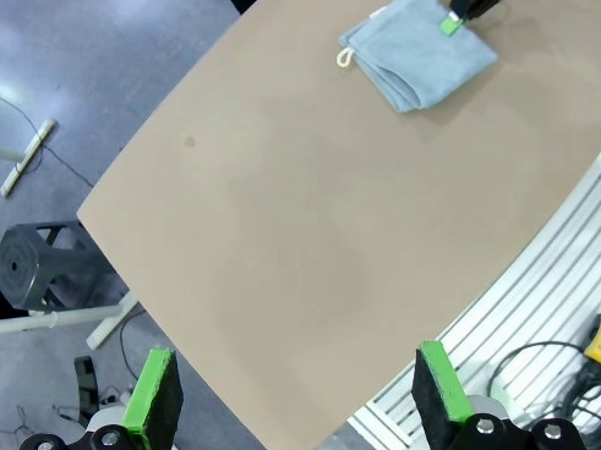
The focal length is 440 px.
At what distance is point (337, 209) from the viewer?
652 mm

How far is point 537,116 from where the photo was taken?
1.923 feet

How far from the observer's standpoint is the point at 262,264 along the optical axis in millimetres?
673

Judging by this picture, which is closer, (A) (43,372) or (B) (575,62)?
(B) (575,62)

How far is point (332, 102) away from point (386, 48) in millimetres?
120

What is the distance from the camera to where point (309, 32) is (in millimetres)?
691

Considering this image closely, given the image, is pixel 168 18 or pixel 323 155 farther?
pixel 168 18

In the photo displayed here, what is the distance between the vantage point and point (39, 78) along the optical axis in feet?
6.623

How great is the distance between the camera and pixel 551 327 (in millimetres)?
675

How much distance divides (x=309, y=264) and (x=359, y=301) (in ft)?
0.301

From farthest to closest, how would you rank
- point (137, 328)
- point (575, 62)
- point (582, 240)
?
point (137, 328) → point (582, 240) → point (575, 62)

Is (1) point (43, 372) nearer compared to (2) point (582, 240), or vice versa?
(2) point (582, 240)

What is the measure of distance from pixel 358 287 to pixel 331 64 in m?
0.351

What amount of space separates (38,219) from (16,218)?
186mm

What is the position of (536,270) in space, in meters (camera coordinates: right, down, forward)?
(0.408, 0.077, 0.691)

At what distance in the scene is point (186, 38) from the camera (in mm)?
1780

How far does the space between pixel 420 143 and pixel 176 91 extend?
1.406 ft

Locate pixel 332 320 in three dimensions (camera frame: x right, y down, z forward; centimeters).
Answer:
(4.7, 14.0, 63.8)

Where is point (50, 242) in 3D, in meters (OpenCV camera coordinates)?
(-1.058, 0.069, 1.682)

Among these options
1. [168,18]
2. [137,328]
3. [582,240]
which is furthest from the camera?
[168,18]

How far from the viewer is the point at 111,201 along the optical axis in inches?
29.91

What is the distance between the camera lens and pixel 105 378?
68.15 inches

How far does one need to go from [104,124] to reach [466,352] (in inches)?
69.84
